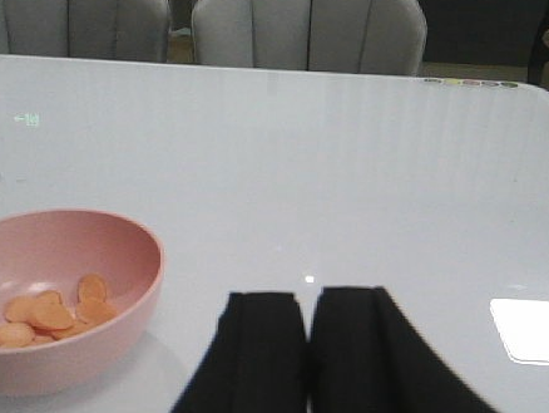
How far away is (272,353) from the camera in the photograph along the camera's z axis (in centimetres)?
9.1

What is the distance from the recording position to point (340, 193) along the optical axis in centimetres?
56.8

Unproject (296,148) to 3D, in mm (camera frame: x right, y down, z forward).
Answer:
(24, -62, 657)

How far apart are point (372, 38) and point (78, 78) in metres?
0.643

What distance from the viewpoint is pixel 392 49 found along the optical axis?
1207 millimetres

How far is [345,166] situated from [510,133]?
0.234m

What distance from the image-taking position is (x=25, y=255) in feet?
1.247

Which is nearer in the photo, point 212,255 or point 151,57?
point 212,255

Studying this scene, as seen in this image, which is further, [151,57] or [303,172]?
[151,57]

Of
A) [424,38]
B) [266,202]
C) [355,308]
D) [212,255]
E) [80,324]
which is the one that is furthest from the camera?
[424,38]

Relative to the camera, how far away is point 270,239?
493 millimetres

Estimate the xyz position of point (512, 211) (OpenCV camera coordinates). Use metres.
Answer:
(0.214, 0.004, 0.553)

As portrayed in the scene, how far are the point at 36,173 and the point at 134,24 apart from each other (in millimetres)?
781

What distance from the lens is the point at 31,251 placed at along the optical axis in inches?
15.02

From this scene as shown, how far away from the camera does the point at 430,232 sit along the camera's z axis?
513mm

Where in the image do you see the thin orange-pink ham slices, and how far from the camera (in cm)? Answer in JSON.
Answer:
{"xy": [49, 313], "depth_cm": 37.7}

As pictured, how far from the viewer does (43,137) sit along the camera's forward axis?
65.3cm
